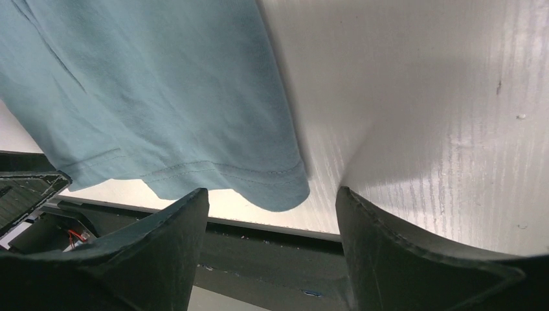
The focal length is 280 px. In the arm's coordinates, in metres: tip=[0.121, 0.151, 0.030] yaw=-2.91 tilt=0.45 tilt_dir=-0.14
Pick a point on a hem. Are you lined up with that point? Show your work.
Hem: pixel (259, 181)
Where the gripper would land: (273, 179)
Error right in the picture ~ -0.008 m
Error up in the picture ~ -0.004 m
Picture right, in the arm's axes = (cos(yaw), sin(yaw)) = (cos(-2.91), sin(-2.91)) = (-0.973, -0.230)
Picture up, in the arm's axes = (-sin(yaw), cos(yaw)) = (0.230, -0.973)
Move = error right * picture right + error up * picture up = -0.008 * (-0.973, -0.230) + (-0.004) * (0.230, -0.973) = (0.007, 0.006) m
New position = tip + move = (0.121, 0.151) + (0.007, 0.006) = (0.128, 0.157) m
Distance to move = sqrt(0.007**2 + 0.006**2) = 0.009 m
Lined up (within 0.02 m)? 0.009 < 0.02, so yes
